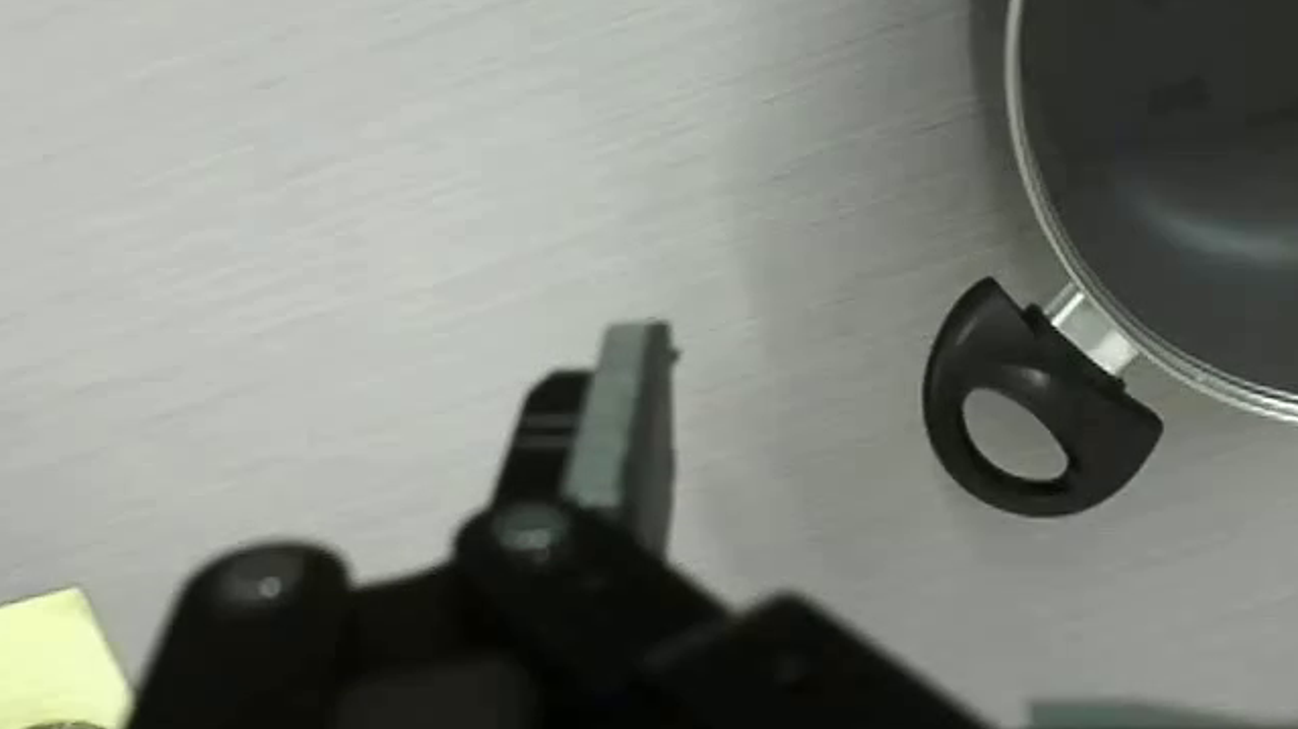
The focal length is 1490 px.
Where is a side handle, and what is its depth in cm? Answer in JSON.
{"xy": [1104, 439], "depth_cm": 49.2}
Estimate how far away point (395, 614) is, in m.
0.11
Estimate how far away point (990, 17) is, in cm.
55.5
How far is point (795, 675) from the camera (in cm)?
9.2
